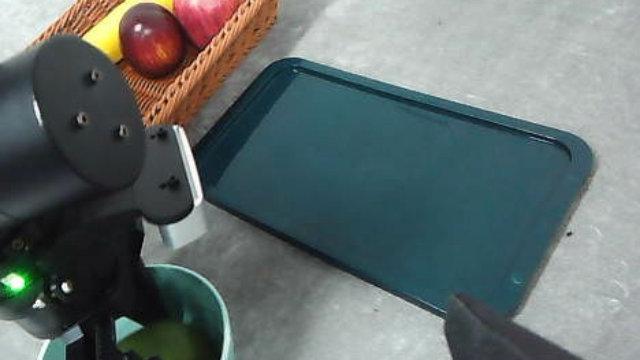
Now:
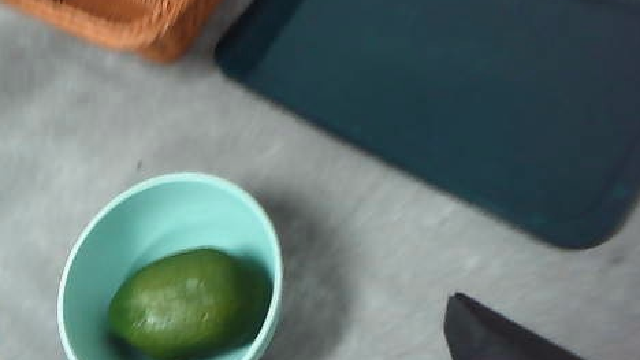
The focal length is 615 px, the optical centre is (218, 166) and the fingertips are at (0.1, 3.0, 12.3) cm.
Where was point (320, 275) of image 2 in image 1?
out of view
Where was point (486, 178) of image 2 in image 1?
[409, 272]
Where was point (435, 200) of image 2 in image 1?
[368, 291]
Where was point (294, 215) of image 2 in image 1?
[250, 307]
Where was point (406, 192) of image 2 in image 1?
[344, 285]
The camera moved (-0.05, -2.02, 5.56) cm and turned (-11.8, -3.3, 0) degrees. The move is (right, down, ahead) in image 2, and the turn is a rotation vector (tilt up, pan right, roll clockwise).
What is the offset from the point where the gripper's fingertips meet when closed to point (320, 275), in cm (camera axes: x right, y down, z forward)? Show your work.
Same point in image 1: out of view, so can't triangulate
Depth ≈ 34.0 cm
Right of the camera = (x − centre x) × depth ÷ focal length = (320 − 218) × 34.0 ÷ 615 = 5.6 cm
Down from the camera = (y − centre y) × depth ÷ focal length = (275 − 166) × 34.0 ÷ 615 = 6.0 cm
From the fingertips = (right, down, depth) − fingertips = (5.6, 6.0, 34.0) − (0.1, 3.0, 12.3) = (5.5, 3.0, 21.7) cm
Would closing now pinch that exact spot? no
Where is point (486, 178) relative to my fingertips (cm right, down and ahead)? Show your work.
Same point in image 1: (409, 272)
Lens distortion: small
With the camera's turn undone = (409, 272) rotated by (11.8, 3.3, 0) degrees = (446, 145)
Parallax in x = 446 − 486 = -40 px
Pixels from centre = 446 − 218 = 228 px
Depth = (focal length × move right − pixels from centre × move ahead) ÷ parallax = (615 × (-0.05) − 228 × 5.56) ÷ (-40) = (-30.75 − 1267.68) ÷ (-40) = -1298.43 ÷ (-40) = 32.5 cm
Right of the camera ≈ 14.0 cm
Down from the camera ≈ 0.6 cm
From the fingertips = (right, down, depth) − fingertips = (14.0, 0.6, 32.5) − (0.1, 3.0, 12.3) = (13.9, -2.4, 20.2) cm
Would closing now pinch that exact spot? no
